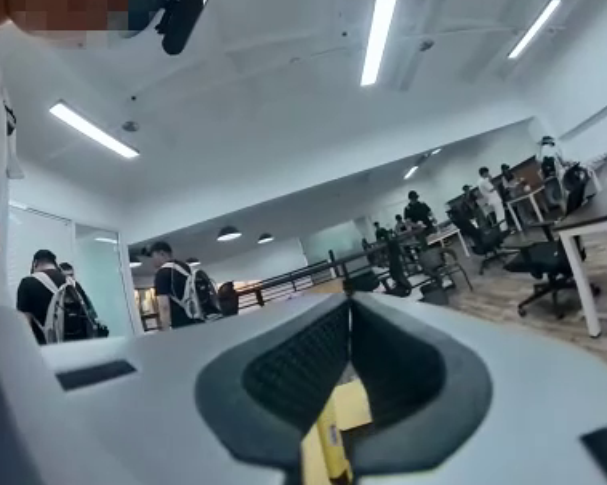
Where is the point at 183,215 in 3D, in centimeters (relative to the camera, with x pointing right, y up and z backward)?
(-182.2, 34.1, -360.5)

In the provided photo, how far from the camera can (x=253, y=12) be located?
179.1 cm

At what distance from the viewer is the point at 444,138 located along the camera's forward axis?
3.123 metres

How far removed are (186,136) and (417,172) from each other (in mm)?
4324

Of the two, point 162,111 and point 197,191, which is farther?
point 197,191

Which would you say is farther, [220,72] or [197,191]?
[197,191]

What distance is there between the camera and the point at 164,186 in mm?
3641

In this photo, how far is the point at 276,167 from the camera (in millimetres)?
3444

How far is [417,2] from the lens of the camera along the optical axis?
1.702 m

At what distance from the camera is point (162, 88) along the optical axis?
252.4 centimetres

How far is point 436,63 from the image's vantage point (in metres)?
2.709

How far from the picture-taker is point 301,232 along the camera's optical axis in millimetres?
4698

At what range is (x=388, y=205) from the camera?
4.435 meters

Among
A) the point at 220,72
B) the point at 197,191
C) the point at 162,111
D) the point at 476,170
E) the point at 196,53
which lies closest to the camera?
the point at 196,53

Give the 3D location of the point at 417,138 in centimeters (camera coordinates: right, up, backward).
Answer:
(173.6, 154.6, -318.4)

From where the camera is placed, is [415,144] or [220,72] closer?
[220,72]

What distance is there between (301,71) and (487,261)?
12.743 ft

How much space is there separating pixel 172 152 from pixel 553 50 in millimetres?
6638

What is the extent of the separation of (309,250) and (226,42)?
3.676m

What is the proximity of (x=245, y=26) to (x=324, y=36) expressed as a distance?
3.156 feet

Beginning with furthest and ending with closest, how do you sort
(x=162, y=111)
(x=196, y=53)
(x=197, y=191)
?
(x=197, y=191)
(x=162, y=111)
(x=196, y=53)

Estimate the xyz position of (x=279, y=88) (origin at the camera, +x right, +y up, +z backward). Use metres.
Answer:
(-0.425, 2.176, -3.050)

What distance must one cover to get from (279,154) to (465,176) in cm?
376.3
